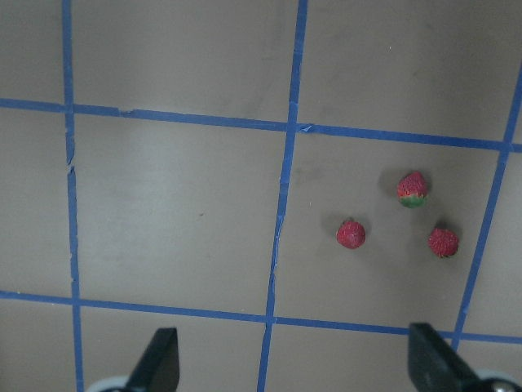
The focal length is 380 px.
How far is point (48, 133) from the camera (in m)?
0.419
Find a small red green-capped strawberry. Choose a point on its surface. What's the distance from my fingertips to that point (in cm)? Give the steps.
Where the fingertips would meet: at (290, 333), depth ≈ 16.0 cm
Small red green-capped strawberry: at (412, 188), depth ≈ 40.0 cm
Ahead = object depth − fingertip depth = 40.0 − 16.0 = 24.0 cm
Right of the fingertips ≈ 14.7 cm
Down from the fingertips ≈ -6.7 cm
Distance = √(ahead² + right² + down²) = √(24.0² + 14.7² + (-6.7)²) = 28.9 cm
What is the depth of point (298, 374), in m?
0.494
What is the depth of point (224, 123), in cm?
41.3
